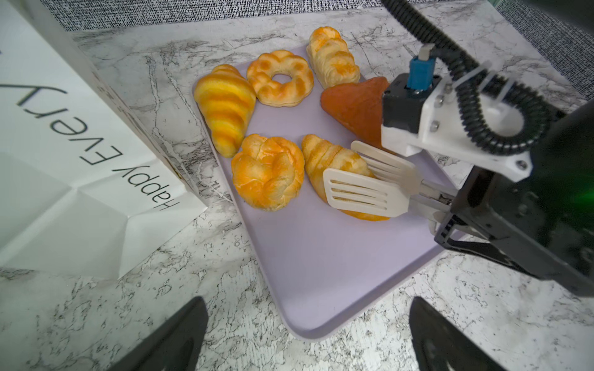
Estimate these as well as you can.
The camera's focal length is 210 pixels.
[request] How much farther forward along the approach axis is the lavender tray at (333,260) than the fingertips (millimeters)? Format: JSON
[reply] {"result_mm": 119}
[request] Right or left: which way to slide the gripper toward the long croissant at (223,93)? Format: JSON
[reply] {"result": "left"}
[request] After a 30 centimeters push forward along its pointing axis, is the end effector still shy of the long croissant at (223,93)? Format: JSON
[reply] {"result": false}
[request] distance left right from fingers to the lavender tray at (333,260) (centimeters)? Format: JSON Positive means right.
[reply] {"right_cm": 3.4}
